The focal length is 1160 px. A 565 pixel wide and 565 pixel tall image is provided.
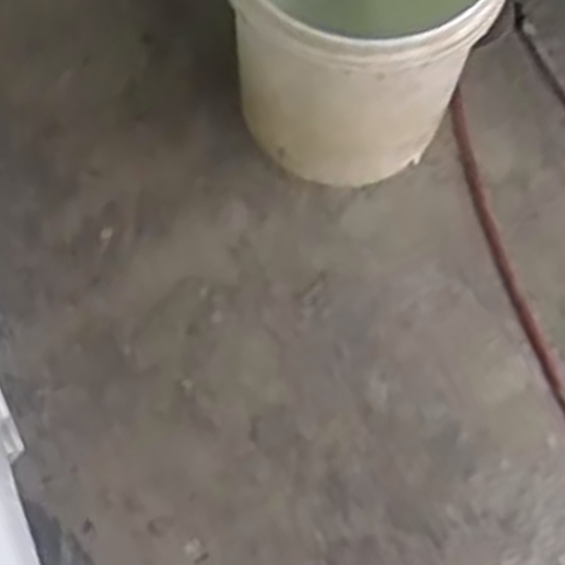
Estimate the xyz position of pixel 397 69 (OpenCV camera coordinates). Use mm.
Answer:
(117, -216, 1184)

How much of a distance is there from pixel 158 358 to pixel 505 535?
18.19 inches

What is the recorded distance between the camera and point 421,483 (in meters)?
1.411

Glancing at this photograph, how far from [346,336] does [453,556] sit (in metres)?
0.294

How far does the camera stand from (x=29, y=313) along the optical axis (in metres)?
1.476

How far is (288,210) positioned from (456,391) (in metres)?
0.316

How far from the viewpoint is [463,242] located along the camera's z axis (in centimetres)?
151.9

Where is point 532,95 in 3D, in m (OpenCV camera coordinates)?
(0.332, -0.250, 1.562)

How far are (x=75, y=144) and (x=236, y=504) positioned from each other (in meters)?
0.517

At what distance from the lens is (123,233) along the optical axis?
58.94 inches

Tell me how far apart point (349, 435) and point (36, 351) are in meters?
0.408

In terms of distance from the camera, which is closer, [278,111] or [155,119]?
[278,111]

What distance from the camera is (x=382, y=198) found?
5.025ft

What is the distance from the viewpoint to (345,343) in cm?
146.5

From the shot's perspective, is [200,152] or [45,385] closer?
[45,385]

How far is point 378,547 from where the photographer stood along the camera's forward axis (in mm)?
1378

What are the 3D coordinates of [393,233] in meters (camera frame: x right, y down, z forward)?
(0.144, -0.065, 1.519)

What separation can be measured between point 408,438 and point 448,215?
30.6cm

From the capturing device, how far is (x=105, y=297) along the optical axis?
149.4 centimetres

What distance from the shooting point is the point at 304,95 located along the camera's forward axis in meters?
1.275
